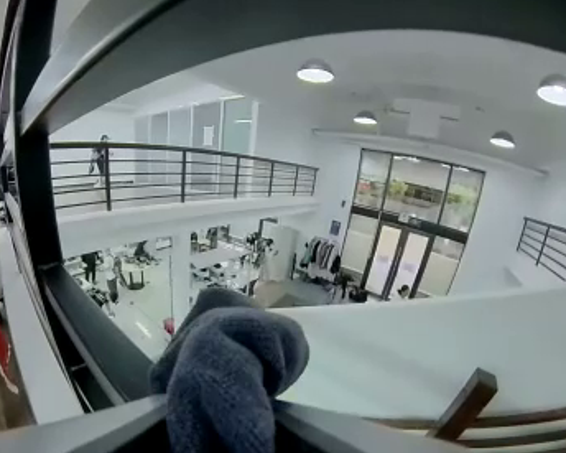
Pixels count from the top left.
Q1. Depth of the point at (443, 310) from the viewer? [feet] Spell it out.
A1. four feet

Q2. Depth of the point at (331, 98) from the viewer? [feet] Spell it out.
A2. twenty-one feet

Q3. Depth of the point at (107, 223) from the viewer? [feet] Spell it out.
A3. eight feet

